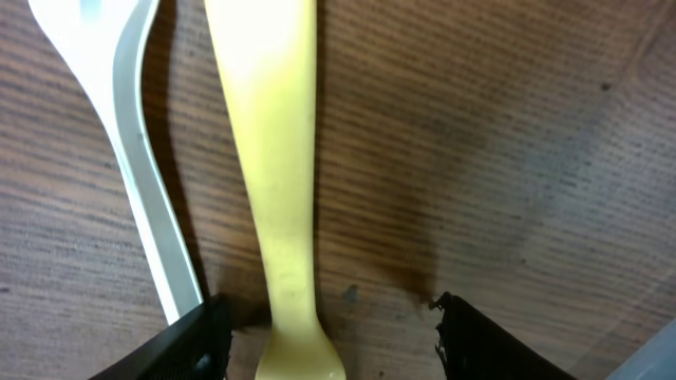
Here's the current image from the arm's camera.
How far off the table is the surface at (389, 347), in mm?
0mm.
